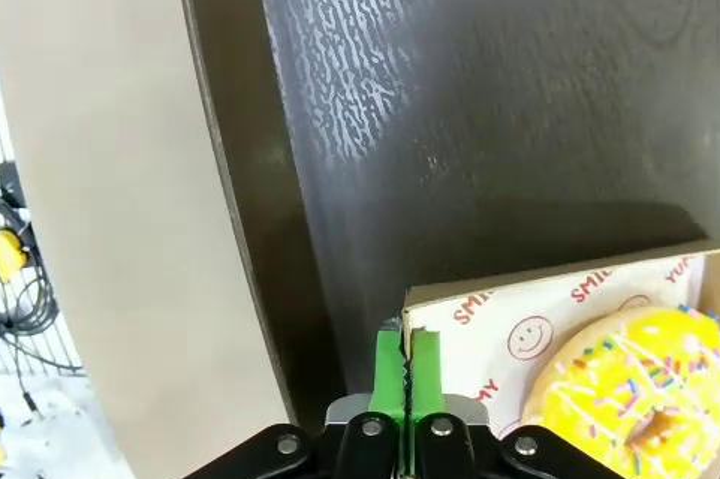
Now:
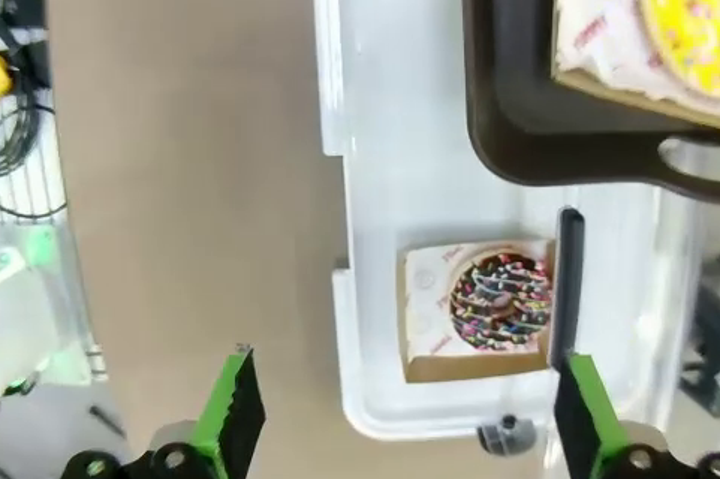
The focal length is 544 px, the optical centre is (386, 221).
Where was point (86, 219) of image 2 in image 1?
[113, 410]
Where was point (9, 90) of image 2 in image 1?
[26, 264]
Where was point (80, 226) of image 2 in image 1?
[110, 410]
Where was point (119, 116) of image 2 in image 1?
[122, 331]
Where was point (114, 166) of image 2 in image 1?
[128, 372]
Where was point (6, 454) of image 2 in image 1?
out of view
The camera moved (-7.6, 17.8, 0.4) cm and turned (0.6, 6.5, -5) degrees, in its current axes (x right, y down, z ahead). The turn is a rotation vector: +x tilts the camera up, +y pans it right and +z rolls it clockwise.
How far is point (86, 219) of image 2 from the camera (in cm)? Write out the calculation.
In image 1: (113, 410)
Lens distortion: too large to triangulate
Depth by eye ≈ 45.8 cm
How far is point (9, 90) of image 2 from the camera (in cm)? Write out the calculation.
In image 1: (26, 264)
Lens distortion: too large to triangulate
Depth by eye ≈ 54.6 cm
